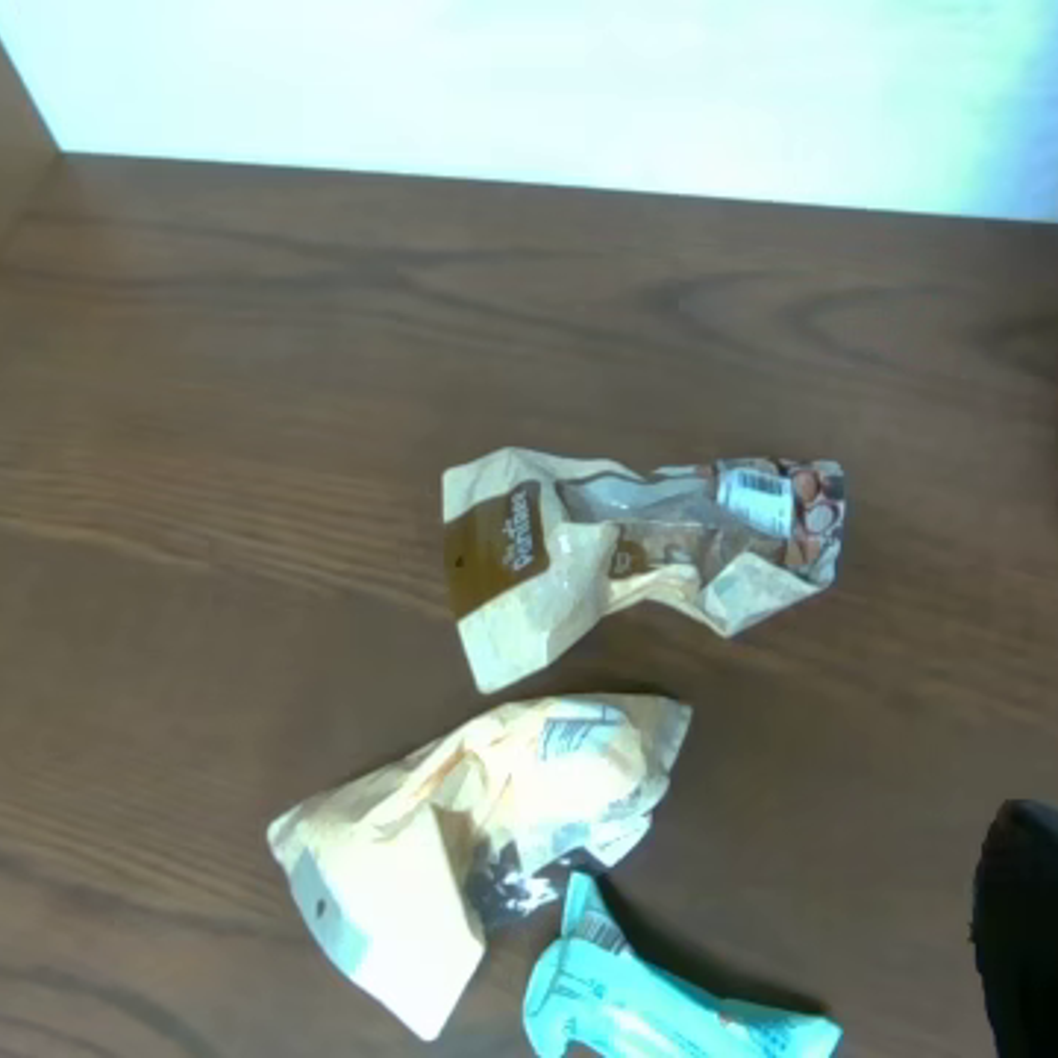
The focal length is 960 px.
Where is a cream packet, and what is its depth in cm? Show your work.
Location: (583, 539)
Endpoints: (449, 581), (841, 490)
Apparent size = sqrt((841 - 449)^2 + (581 - 490)^2) = 402 px
Physical size ≈ 21.5 cm
Depth = focal length * physical size / apparent size = 960 * 21.5 / 402 = 51.3 cm
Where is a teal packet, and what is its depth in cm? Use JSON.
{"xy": [609, 1003], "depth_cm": 39.2}
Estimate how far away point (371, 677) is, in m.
0.531
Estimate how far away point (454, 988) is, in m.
0.385
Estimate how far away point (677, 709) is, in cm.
47.9
